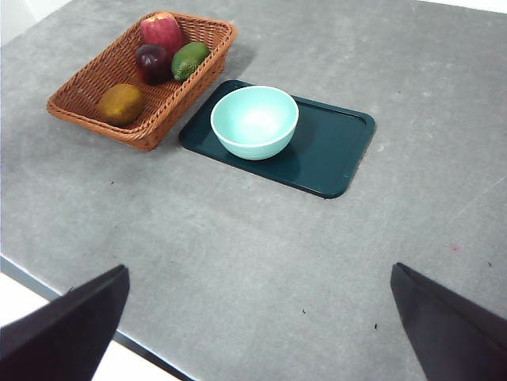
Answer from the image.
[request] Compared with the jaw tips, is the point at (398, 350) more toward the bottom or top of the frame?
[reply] bottom
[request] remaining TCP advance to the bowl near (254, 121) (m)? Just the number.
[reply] 0.431
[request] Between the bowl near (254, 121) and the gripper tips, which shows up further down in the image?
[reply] the gripper tips
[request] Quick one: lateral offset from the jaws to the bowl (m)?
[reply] left: 0.008
